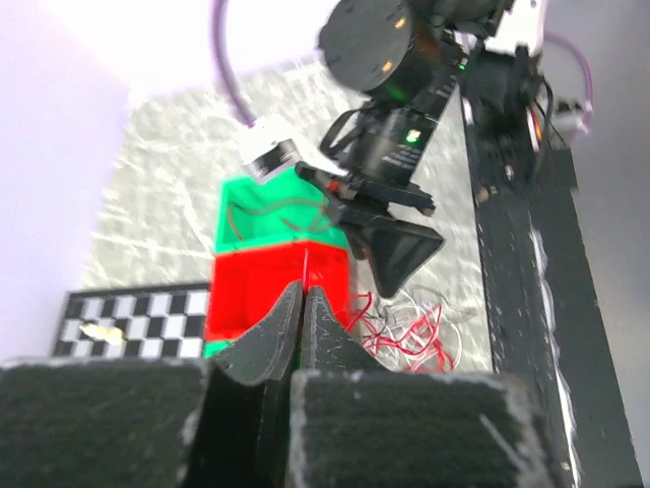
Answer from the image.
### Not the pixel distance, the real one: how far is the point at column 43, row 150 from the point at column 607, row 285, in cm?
89.0 cm

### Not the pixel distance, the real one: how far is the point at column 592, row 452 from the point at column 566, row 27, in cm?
58.3 cm

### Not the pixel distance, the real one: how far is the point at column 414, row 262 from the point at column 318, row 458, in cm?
32.2 cm

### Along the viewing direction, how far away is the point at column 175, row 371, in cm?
3.4 cm

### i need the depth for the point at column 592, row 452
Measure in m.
0.395 m

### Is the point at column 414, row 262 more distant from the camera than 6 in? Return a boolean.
true

